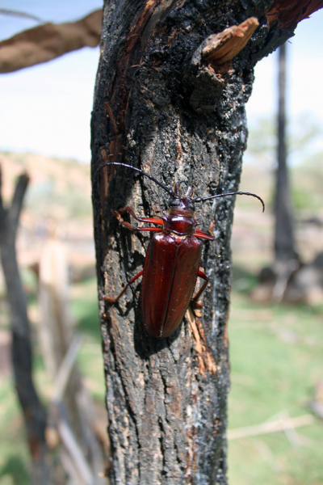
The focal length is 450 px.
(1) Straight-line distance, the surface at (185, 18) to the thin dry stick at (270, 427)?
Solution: Roughly 2.16 m.
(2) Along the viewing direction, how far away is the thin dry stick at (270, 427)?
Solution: 2.41 m.
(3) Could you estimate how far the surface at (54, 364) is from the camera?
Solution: About 2.09 m.
